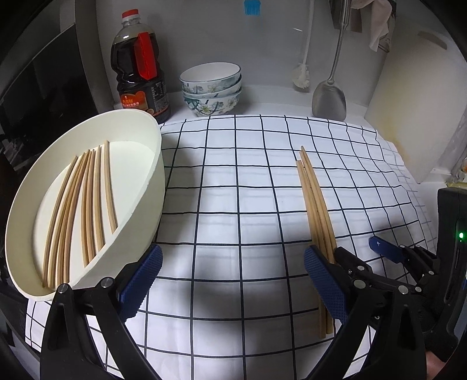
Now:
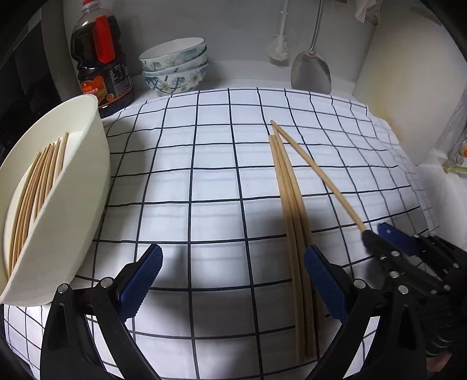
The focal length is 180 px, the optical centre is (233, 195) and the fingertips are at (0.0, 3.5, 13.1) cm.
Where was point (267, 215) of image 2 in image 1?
[297, 225]
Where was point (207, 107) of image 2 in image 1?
[244, 132]
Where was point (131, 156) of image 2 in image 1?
[180, 170]
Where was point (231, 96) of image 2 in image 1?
[263, 122]
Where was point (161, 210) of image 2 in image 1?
[214, 219]
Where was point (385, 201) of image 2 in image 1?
[387, 216]
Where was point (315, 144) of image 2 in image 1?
[332, 168]
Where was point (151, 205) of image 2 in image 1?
[205, 214]
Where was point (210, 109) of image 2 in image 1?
[246, 133]
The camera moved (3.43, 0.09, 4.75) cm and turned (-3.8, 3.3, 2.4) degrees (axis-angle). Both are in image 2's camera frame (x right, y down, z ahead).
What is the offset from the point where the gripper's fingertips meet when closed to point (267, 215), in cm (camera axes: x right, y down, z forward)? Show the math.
In image 1: (297, 225)
Lens distortion: too large to triangulate
Depth by eye ≈ 16.0 cm
Right of the camera = (x − centre x) × depth / focal length = (267 − 233) × 16.0 / 180 = 3.0 cm
Down from the camera = (y − centre y) × depth / focal length = (215 − 195) × 16.0 / 180 = 1.8 cm
From the fingertips = (right, down, depth) − fingertips = (3.0, 1.8, 16.0) − (0.0, 3.5, 13.1) = (3.0, -1.7, 2.9) cm
Would closing now pinch that exact spot? no
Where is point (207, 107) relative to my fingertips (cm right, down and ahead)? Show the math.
In image 1: (244, 132)
Lens distortion: too large to triangulate
Depth by eye ≈ 23.7 cm
Right of the camera ≈ -3.8 cm
Down from the camera ≈ -12.8 cm
From the fingertips = (right, down, depth) − fingertips = (-3.8, -12.8, 23.7) − (0.0, 3.5, 13.1) = (-3.8, -16.3, 10.6) cm
Would closing now pinch that exact spot? no
